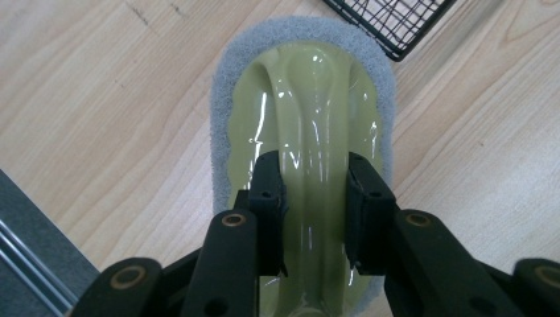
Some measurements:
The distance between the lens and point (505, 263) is 16 centimetres.
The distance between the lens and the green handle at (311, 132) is 9 centimetres.
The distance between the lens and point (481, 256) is 16 centimetres.
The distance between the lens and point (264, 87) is 10 centimetres.
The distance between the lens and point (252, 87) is 10 centimetres.
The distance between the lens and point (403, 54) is 15 centimetres.
